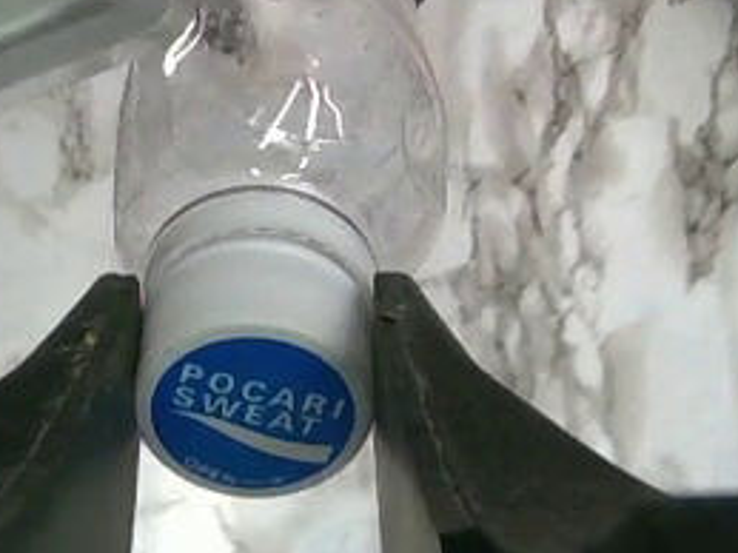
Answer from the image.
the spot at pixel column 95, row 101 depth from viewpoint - 42.3 centimetres
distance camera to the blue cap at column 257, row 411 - 12.6 centimetres
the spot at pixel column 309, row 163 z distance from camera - 16.1 centimetres
